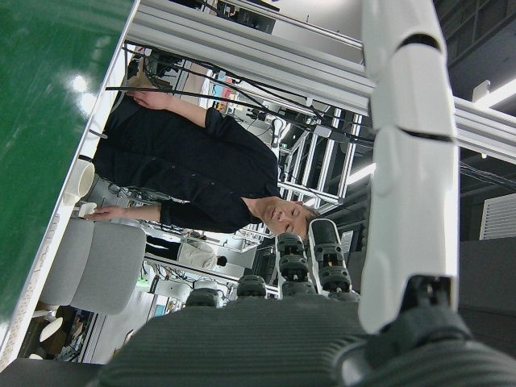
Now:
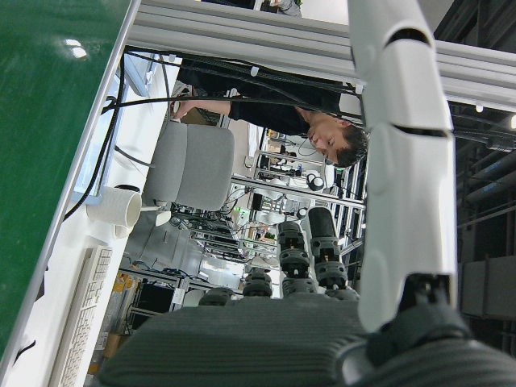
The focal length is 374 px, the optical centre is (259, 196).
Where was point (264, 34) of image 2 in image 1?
[241, 46]
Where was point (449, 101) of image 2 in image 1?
hidden
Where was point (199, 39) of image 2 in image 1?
[182, 42]
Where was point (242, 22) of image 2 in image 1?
[222, 32]
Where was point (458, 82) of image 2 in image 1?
hidden
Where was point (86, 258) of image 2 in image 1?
hidden
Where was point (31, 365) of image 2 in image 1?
out of view
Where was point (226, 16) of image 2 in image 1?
[209, 24]
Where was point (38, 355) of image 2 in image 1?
out of view
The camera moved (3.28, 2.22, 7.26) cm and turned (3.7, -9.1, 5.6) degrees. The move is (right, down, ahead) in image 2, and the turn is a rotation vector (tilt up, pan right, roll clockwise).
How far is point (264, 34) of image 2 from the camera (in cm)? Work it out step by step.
Same point in image 1: (241, 46)
Lens distortion: small
Corrected for the turn = (241, 46) rotated by (-3.7, 9.1, -5.6) degrees = (287, 73)
Parallax in y = 73 − 34 = 39 px
Pixels from centre = 73 − 196 = -123 px
Depth = (focal length × move down − pixels from centre × move ahead) / parallax = (374 × 2.22 − (-123) × 7.26) / 39 = (830.28 − (-892.98)) / 39 = 1723.26 / 39 = 44.2 cm
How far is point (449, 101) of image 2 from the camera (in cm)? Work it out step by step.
Same point in image 1: hidden, so can't triangulate
Depth ≈ 45.7 cm
